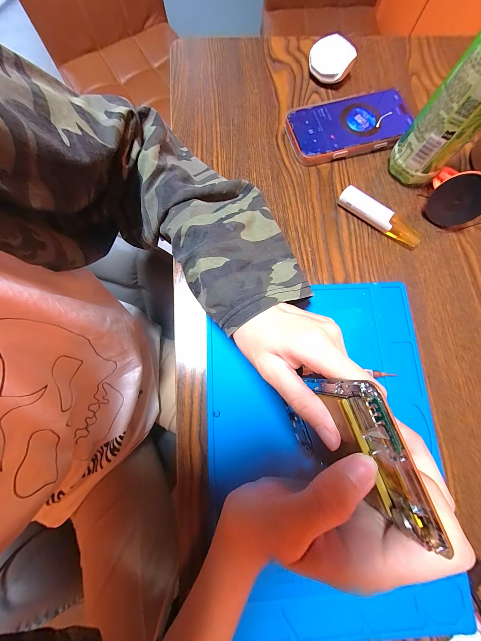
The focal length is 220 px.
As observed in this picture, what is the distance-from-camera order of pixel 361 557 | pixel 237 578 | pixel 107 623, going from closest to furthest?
pixel 361 557, pixel 237 578, pixel 107 623

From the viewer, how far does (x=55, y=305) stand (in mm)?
182

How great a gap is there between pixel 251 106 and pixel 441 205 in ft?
0.911

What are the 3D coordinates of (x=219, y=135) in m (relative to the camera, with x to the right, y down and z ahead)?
(-0.028, -0.245, 0.299)

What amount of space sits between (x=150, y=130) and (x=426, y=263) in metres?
0.340

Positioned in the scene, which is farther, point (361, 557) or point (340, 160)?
point (340, 160)

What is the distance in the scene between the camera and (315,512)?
0.329 ft

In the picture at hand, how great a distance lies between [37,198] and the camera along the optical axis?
0.160 metres

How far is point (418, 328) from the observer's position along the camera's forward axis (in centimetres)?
25.4

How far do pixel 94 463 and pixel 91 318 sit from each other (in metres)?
0.288

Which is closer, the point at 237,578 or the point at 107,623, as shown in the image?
the point at 237,578

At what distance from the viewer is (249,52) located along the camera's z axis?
324 millimetres

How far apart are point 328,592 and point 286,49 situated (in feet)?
2.161

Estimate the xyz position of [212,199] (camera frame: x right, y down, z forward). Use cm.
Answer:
(-2.8, -12.0, 22.3)

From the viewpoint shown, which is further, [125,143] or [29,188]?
[125,143]

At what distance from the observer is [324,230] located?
0.275m

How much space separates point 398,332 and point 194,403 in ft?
0.772

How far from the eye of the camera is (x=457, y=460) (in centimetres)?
22.9

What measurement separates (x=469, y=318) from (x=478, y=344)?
0.030m

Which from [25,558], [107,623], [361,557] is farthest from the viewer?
[25,558]

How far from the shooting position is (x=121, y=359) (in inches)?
11.76

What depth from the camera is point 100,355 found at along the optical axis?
0.270 metres

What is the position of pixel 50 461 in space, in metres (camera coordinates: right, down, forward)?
(-0.210, 0.156, 0.249)
